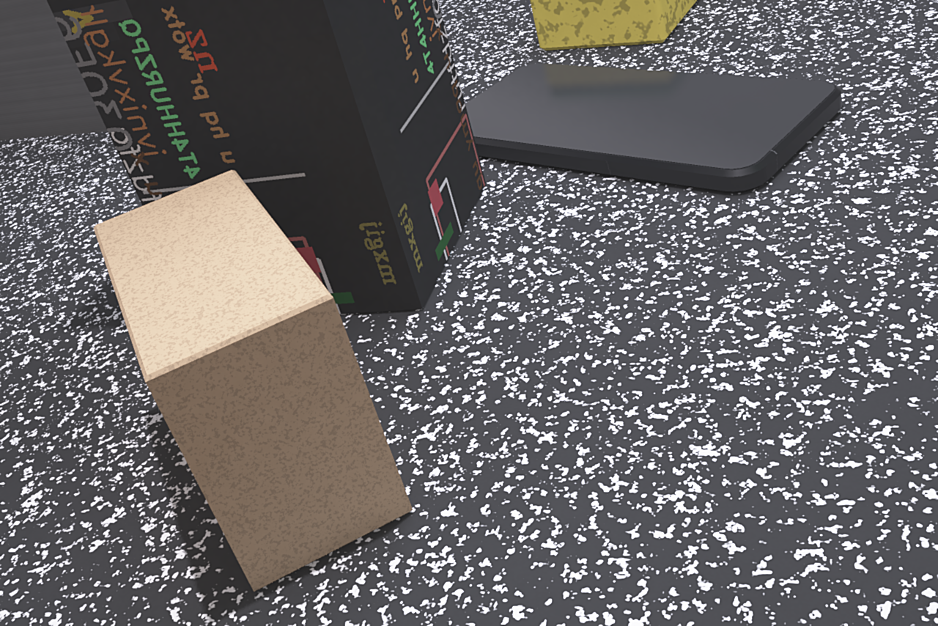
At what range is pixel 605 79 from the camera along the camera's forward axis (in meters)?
0.397

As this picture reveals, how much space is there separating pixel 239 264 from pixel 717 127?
183mm

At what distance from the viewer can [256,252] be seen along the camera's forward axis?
0.225 m

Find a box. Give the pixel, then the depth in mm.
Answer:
[252,376], 201 mm

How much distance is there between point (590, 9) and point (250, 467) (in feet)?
0.979

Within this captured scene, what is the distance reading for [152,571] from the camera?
23.7cm

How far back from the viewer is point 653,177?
13.07 inches

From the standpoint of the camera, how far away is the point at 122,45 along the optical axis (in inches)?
10.91

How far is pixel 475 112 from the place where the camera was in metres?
0.401

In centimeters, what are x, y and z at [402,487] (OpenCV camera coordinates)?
(-1.5, 3.9, 22.8)

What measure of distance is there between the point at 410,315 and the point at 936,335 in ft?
0.463

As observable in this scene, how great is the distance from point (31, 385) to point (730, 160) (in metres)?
0.229

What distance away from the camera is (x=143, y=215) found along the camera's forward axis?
0.258m

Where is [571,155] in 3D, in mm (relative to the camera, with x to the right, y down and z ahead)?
(35, -54, 351)

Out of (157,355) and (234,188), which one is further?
(234,188)

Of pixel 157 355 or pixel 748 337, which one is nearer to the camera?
pixel 157 355

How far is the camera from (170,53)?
0.901 feet

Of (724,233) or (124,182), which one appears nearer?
(724,233)
